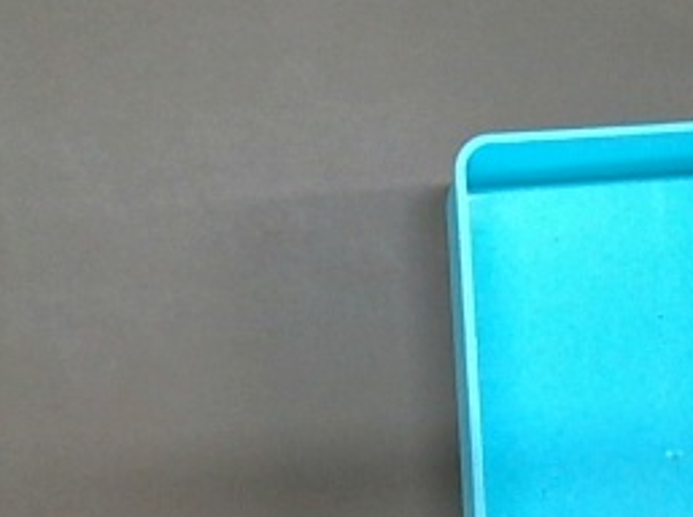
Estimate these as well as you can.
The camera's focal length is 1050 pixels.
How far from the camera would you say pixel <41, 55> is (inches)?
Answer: 21.3 in
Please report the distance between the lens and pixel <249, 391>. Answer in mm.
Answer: 540 mm
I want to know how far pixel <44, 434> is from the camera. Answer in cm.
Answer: 53.5 cm
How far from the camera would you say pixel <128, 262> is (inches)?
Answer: 21.3 in
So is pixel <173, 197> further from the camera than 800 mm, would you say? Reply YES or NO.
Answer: NO
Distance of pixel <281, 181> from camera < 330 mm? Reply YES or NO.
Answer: NO
